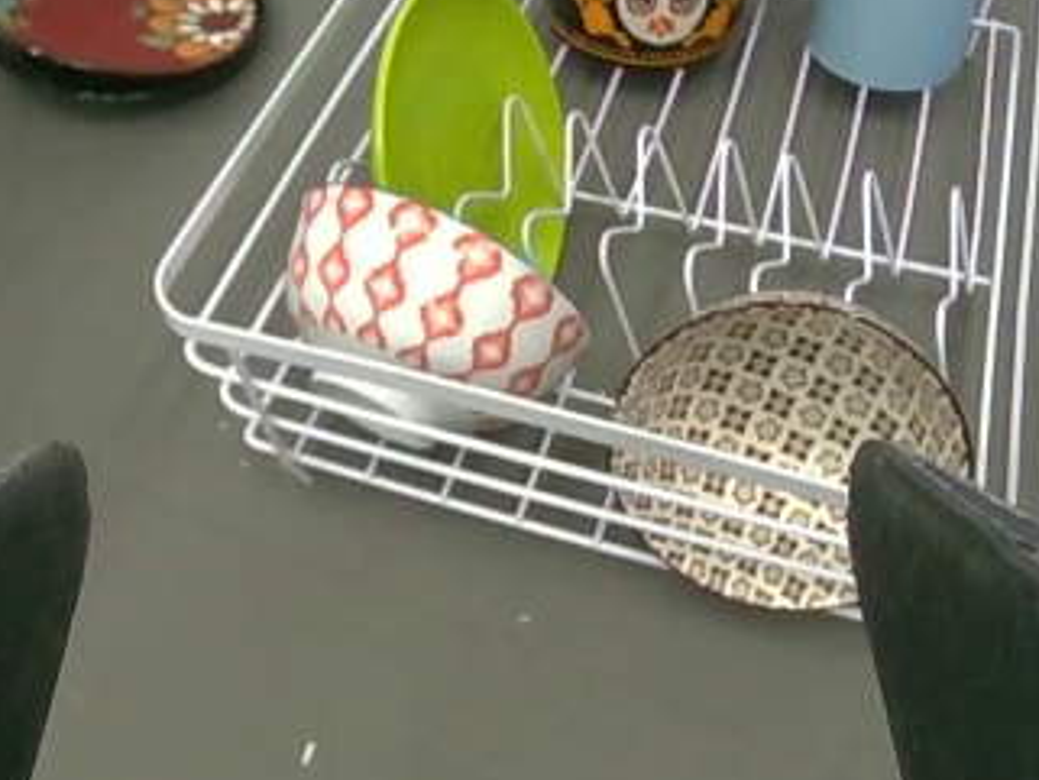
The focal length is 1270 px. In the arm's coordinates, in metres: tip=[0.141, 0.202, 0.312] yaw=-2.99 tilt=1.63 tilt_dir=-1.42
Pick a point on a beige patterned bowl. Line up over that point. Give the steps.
Beige patterned bowl: at (791, 380)
Spot straight below the gripper: below the picture
Offset right in the picture ≈ 0.098 m
Offset up in the picture ≈ 0.167 m
Picture right, in the arm's axes = (cos(yaw), sin(yaw)) = (cos(-2.99), sin(-2.99)) = (-0.989, -0.151)
Picture up, in the arm's axes = (-sin(yaw), cos(yaw)) = (0.151, -0.989)
Move = offset right × picture right + offset up × picture up = 0.098 × (-0.989, -0.151) + 0.167 × (0.151, -0.989) = (-0.072, -0.180) m
Target = tip + move = (0.141, 0.202) + (-0.072, -0.180) = (0.069, 0.022) m
Distance to move = √((-0.072)² + (-0.180)²) = 0.194 m
Lined up before the move (within 0.02 m)? 0.194 ≥ 0.02, so no
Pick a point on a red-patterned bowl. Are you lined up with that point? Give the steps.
Red-patterned bowl: at (393, 283)
Spot straight below the gripper: below the picture
Offset right in the picture ≈ -0.028 m
Offset up in the picture ≈ 0.198 m
Picture right, in the arm's axes = (cos(yaw), sin(yaw)) = (cos(-2.99), sin(-2.99)) = (-0.989, -0.151)
Picture up, in the arm's axes = (-sin(yaw), cos(yaw)) = (0.151, -0.989)
Move = offset right × picture right + offset up × picture up = -0.028 × (-0.989, -0.151) + 0.198 × (0.151, -0.989) = (0.058, -0.192) m
Target = tip + move = (0.141, 0.202) + (0.058, -0.192) = (0.199, 0.010) m
Distance to move = √(0.058² + (-0.192)²) = 0.201 m
Lined up (within 0.02 m)? 0.201 ≥ 0.02, so no
